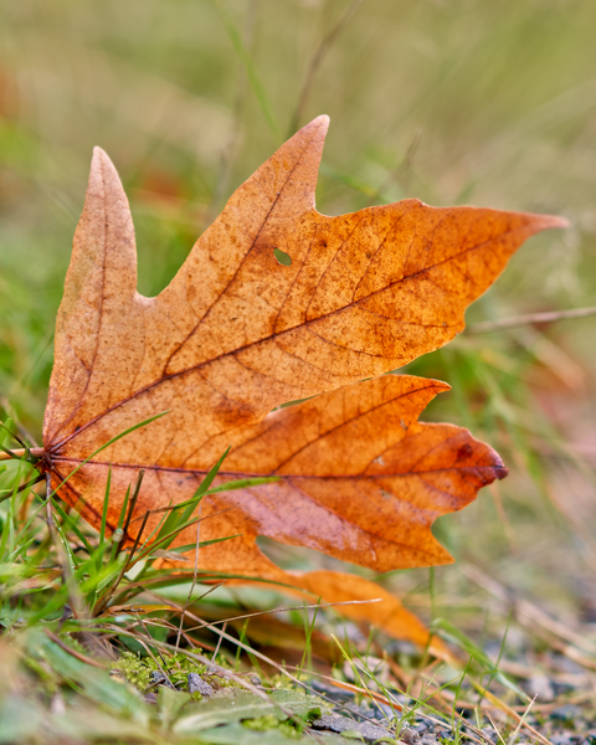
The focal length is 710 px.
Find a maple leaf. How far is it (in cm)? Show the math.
Position in the image: (270, 363)
Edges: (54, 370), (445, 385)
Size in pixels = sqrt((445 - 54)**2 + (385 - 370)**2) = 391 px
Real size ~ 10.3 cm
Depth = focal length * real size / size in pixels = 710 * 10.3 / 391 = 18.7 cm
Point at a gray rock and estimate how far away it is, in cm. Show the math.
Position in the image: (352, 725)
Edges: (314, 720), (391, 735)
Size in pixels = sqrt((391 - 314)**2 + (735 - 720)**2) = 78 px
Real size ~ 1.9 cm
Depth = focal length * real size / size in pixels = 710 * 1.9 / 78 = 17.3 cm
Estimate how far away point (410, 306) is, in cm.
18.2
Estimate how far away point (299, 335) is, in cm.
18.7
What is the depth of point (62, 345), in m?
0.185
